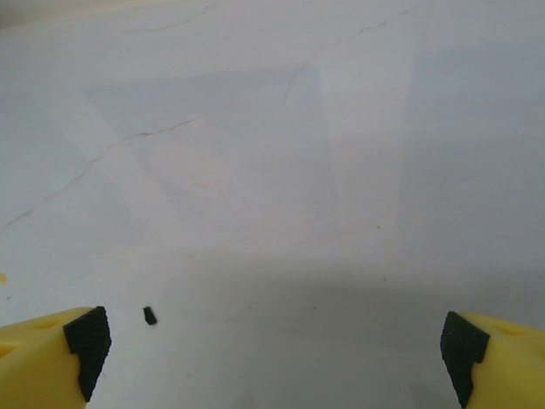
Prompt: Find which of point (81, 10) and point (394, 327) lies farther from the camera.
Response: point (81, 10)

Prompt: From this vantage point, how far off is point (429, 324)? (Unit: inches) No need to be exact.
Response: 5 in

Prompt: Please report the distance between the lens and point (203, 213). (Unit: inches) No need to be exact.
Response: 8 in

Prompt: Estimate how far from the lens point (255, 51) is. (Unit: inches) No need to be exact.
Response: 11 in

